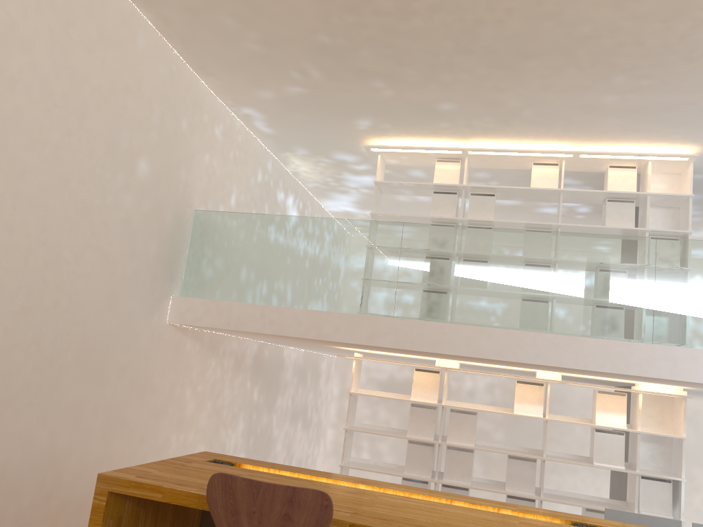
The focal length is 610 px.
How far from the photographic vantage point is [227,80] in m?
5.15

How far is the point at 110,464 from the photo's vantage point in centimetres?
438

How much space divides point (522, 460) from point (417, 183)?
2.74m

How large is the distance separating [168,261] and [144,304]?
0.44m

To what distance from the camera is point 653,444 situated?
209 inches

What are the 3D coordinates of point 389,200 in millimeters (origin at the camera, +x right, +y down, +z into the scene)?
(502, -836, 8019)

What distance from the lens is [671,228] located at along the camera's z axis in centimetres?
561

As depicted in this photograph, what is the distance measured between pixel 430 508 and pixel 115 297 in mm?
2985

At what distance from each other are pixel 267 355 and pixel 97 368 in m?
3.09

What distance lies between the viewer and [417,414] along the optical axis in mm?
5598

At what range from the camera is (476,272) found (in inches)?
180

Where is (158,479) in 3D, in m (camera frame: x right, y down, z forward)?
(-0.64, 0.72, 2.01)

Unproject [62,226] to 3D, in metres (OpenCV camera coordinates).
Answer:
(-1.77, -0.23, 3.73)

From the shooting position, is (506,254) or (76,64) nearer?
(76,64)

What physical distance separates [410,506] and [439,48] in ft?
10.7

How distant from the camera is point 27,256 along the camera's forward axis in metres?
3.48

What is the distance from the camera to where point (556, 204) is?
7.32 metres

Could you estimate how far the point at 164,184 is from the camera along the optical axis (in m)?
4.77

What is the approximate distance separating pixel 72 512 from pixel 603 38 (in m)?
4.66

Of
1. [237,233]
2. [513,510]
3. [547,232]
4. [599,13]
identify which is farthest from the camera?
[237,233]

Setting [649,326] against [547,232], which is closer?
[649,326]

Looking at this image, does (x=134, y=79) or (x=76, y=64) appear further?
(x=134, y=79)

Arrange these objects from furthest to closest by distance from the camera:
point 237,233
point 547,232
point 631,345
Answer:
1. point 237,233
2. point 547,232
3. point 631,345
